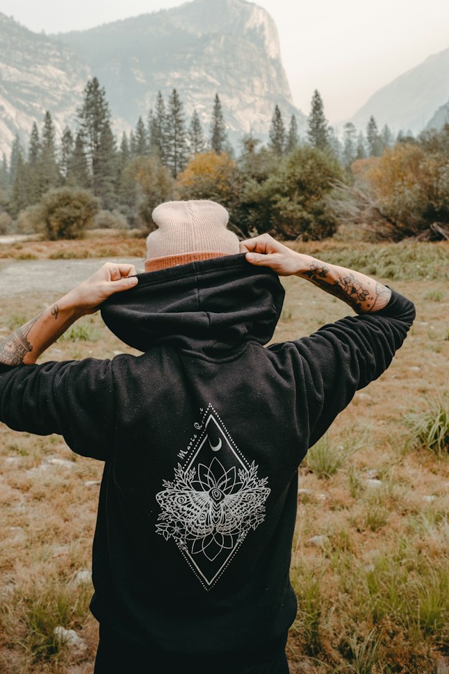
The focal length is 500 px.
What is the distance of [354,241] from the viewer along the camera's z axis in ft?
64.9

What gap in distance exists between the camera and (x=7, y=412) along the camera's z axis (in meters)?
1.29

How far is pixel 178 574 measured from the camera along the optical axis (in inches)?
51.1

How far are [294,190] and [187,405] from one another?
76.1 feet

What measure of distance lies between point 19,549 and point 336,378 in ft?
8.38

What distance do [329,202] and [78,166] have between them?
5235cm

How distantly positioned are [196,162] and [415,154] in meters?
23.6

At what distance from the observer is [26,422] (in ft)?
4.19

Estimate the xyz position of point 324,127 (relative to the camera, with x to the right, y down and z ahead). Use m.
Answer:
(14.62, -30.62, 69.81)

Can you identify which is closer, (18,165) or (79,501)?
(79,501)

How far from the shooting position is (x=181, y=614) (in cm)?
133

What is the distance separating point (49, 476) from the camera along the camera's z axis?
152 inches

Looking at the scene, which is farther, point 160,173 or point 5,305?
point 160,173

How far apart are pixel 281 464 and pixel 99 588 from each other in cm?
69

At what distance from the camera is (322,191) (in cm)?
2271

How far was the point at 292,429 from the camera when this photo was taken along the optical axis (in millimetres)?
1241

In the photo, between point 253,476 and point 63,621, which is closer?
point 253,476

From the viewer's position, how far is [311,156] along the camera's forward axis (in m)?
23.4

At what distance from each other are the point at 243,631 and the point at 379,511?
2247 millimetres

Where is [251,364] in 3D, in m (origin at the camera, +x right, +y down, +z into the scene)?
(0.06, 0.06, 1.21)

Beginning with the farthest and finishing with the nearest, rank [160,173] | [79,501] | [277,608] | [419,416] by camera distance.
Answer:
[160,173]
[419,416]
[79,501]
[277,608]

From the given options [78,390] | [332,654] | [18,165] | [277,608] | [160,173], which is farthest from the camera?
[18,165]

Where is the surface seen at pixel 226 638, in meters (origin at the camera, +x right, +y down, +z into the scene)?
(0.00, 0.72, 1.33)
